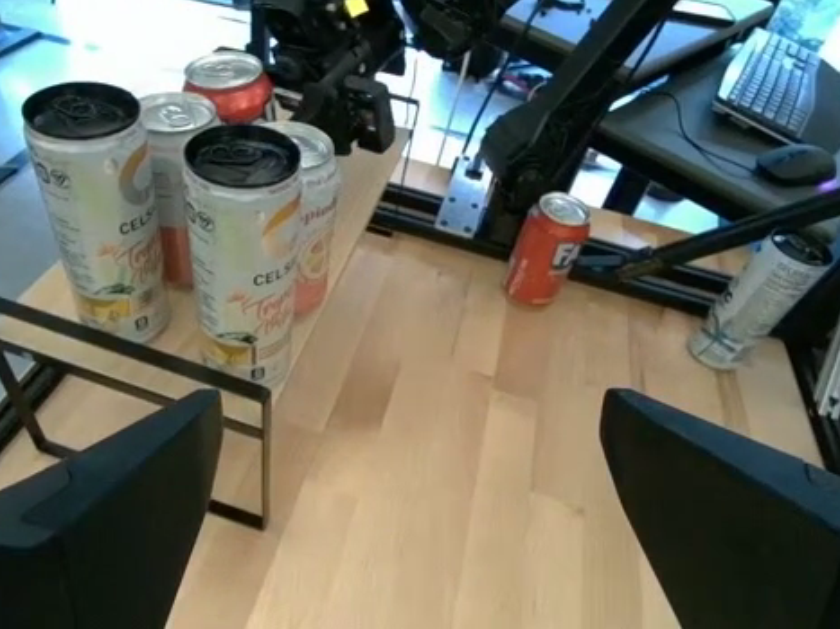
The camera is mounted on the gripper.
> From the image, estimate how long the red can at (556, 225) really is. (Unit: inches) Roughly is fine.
5 in
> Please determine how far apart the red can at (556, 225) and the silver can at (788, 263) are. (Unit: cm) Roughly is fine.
21 cm
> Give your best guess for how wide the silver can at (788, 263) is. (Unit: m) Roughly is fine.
0.06 m
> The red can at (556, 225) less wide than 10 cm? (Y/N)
Y
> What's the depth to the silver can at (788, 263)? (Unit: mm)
529 mm
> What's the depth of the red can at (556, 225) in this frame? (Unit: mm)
591 mm
